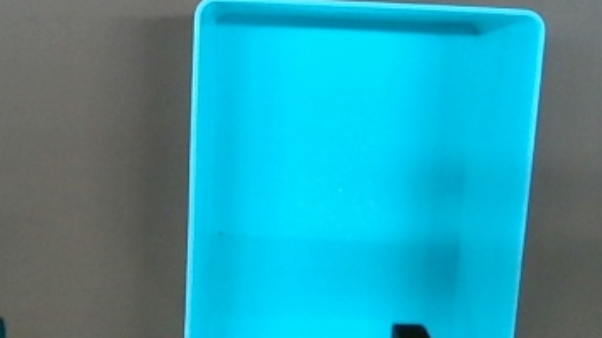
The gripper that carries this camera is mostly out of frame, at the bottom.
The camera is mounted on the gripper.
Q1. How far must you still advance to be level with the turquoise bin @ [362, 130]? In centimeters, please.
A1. 39.5 centimeters

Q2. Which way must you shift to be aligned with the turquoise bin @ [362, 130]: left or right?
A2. right

